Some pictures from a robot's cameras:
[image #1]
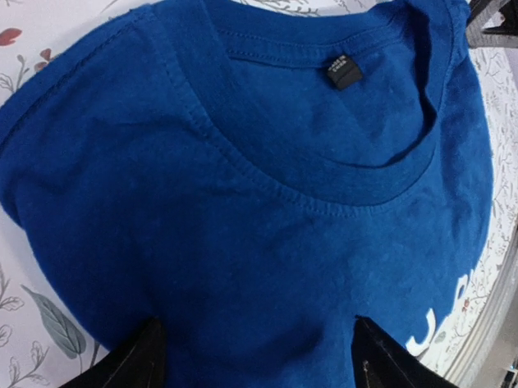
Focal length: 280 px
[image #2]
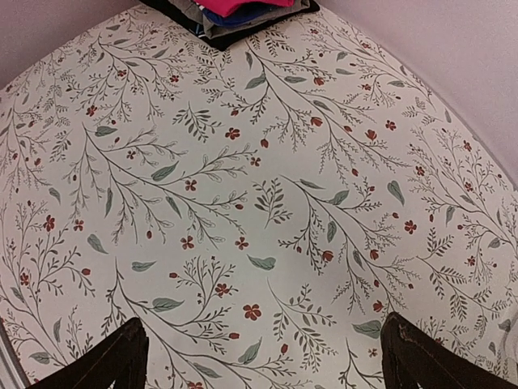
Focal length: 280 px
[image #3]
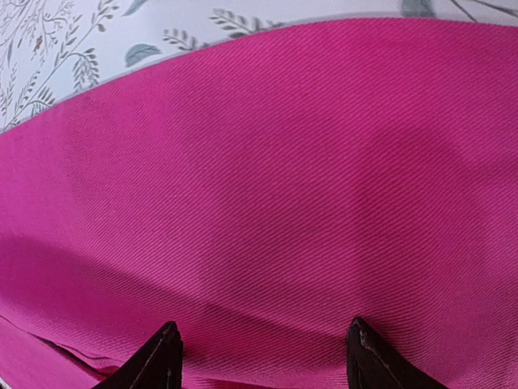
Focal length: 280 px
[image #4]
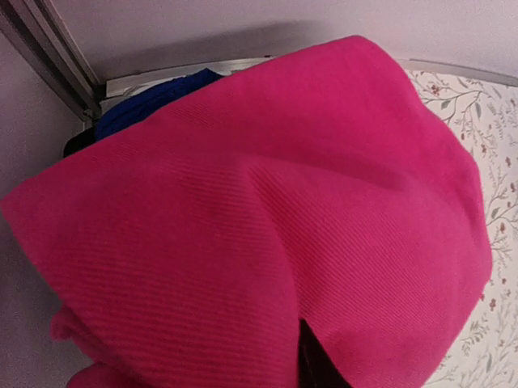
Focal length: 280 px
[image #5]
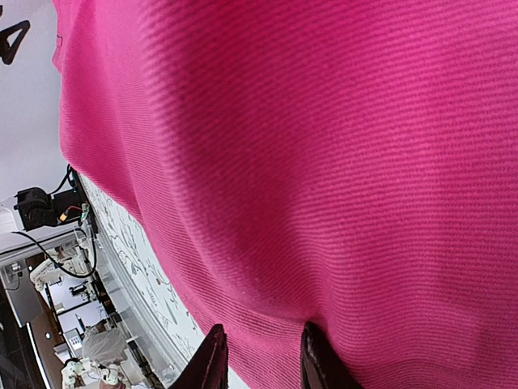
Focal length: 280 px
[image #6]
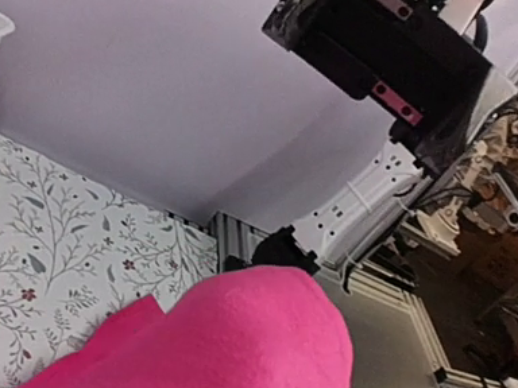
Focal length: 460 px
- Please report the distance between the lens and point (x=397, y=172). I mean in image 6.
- 591 mm
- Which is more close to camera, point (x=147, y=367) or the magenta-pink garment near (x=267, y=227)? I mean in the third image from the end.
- point (x=147, y=367)
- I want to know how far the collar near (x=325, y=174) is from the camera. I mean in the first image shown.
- 119 mm
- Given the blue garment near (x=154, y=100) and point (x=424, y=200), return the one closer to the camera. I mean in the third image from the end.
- point (x=424, y=200)
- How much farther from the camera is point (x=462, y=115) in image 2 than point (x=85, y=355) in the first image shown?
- 289 mm
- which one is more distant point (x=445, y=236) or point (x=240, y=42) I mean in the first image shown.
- point (x=445, y=236)
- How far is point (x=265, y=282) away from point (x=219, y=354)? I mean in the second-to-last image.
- 28 mm
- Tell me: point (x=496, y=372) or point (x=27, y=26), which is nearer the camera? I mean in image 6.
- point (x=27, y=26)
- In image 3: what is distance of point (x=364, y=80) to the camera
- 83 mm
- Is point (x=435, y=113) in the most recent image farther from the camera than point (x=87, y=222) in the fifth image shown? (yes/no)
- no
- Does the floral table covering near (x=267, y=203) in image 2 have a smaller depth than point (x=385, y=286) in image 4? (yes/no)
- no
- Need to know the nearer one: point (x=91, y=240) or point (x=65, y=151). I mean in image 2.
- point (x=91, y=240)
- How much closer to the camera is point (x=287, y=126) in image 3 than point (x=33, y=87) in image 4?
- 68 mm
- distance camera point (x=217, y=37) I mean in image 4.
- 229 mm
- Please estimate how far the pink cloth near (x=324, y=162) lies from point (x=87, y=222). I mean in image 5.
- 614 mm
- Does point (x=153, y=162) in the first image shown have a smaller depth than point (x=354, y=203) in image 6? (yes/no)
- yes
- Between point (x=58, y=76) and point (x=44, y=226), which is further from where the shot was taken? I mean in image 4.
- point (x=58, y=76)
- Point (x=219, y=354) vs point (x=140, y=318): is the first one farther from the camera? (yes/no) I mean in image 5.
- no
